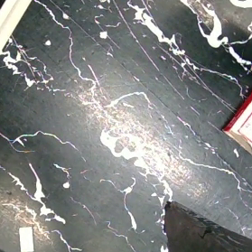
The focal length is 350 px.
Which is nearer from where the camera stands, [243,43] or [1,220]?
[1,220]

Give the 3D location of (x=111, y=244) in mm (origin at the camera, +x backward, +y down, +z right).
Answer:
(-329, 113, -13)

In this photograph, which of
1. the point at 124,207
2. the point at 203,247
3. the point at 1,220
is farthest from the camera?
the point at 124,207

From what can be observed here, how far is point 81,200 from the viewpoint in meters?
0.320

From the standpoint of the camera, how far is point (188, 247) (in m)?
0.122

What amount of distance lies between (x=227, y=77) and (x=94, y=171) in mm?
149

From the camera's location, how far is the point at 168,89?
334 millimetres

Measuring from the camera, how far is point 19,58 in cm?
29.9

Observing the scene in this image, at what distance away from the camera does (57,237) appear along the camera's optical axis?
1.035 feet

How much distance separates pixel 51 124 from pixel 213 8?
17.7cm

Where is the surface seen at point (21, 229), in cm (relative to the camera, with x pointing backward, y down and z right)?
(-30.6, 9.5, -9.5)

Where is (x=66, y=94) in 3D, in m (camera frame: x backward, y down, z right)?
(-0.311, -0.028, -0.053)

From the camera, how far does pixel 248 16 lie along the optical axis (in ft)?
1.145

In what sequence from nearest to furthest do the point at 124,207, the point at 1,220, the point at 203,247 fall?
the point at 203,247
the point at 1,220
the point at 124,207

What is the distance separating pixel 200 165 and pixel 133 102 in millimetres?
88

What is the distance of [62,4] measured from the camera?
12.08 inches

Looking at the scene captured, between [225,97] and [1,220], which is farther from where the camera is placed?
[225,97]

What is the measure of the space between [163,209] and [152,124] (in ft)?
0.265

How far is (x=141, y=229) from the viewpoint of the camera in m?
0.335

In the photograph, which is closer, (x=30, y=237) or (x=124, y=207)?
(x=30, y=237)

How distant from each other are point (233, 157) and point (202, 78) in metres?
0.081

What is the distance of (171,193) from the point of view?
341mm

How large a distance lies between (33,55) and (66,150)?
8.8cm
